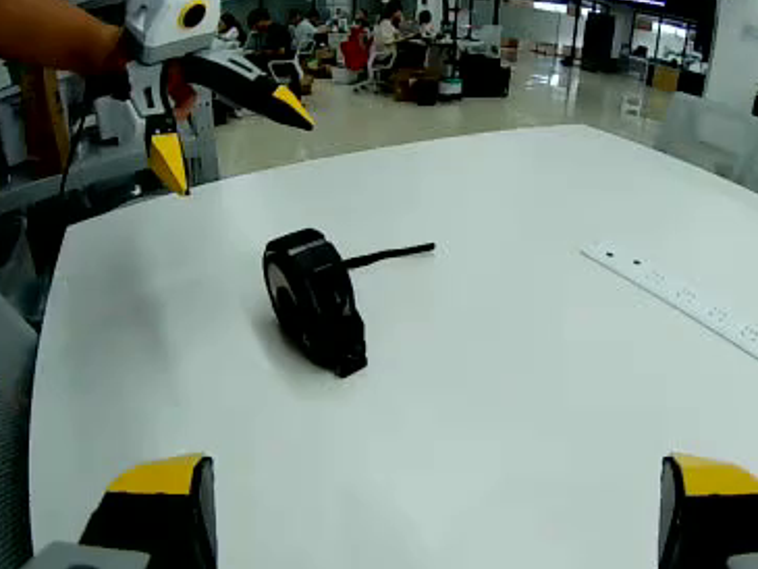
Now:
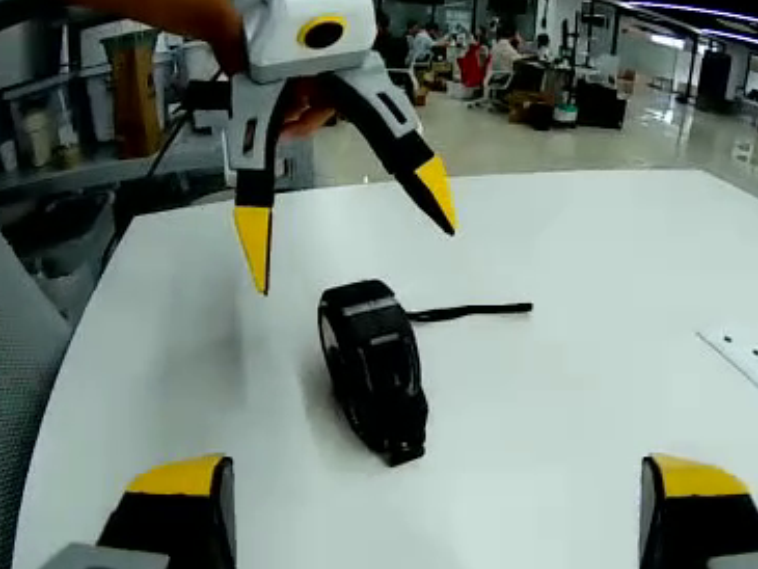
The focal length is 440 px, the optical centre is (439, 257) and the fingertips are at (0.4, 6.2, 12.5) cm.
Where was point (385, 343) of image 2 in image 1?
[325, 269]
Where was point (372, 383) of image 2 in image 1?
[319, 305]
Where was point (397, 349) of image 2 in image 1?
[335, 274]
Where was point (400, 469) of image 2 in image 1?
[348, 380]
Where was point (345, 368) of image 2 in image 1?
[294, 300]
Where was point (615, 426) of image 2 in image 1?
[532, 341]
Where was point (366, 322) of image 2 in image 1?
[307, 258]
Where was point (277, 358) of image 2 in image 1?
[228, 316]
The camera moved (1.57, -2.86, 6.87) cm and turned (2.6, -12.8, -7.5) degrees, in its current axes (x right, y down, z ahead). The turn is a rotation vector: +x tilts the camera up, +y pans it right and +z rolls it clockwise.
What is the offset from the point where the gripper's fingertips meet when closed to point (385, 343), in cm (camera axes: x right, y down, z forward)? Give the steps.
In image 1: (325, 269)
Lens distortion: small
With the camera's turn undone = (325, 269) rotated by (-2.6, 12.8, 7.5) degrees = (424, 280)
Shift in y = 280 - 343 = -63 px
Pixels from centre = 280 - 257 = 23 px
Depth = (focal length * move down - pixels from centre * move ahead) / shift = (440 * (-2.86) - 23 * 6.87) / (-63) = (-1258.4 - 158.01) / (-63) = -1416.41 / (-63) = 22.5 cm
Right of the camera = (x - centre x) * depth / focal length = (385 - 439) * 22.5 / 440 = -2.8 cm
Down from the camera = (y - centre y) * depth / focal length = (343 - 257) * 22.5 / 440 = 4.4 cm
From the fingertips = (right, down, depth) - fingertips = (-2.8, 4.4, 22.5) - (0.4, 6.2, 12.5) = (-3.2, -1.8, 10.0) cm
Between the fingers? no
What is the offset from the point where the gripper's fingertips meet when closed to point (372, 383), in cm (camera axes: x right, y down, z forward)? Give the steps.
In image 1: (319, 305)
Lens distortion: small
With the camera's turn undone = (319, 305) rotated by (-2.6, 12.8, 7.5) degrees = (413, 314)
Shift in y = 314 - 383 = -69 px
Pixels from centre = 314 - 257 = 57 px
Depth = (focal length * move down - pixels from centre * move ahead) / shift = (440 * (-2.86) - 57 * 6.87) / (-69) = (-1258.4 - 391.59) / (-69) = -1649.99 / (-69) = 23.9 cm
Right of the camera: about -3.8 cm
Down from the camera: about 7.1 cm
From the fingertips = (right, down, depth) - fingertips = (-3.8, 7.1, 23.9) - (0.4, 6.2, 12.5) = (-4.2, 0.9, 11.4) cm
Between the fingers? no
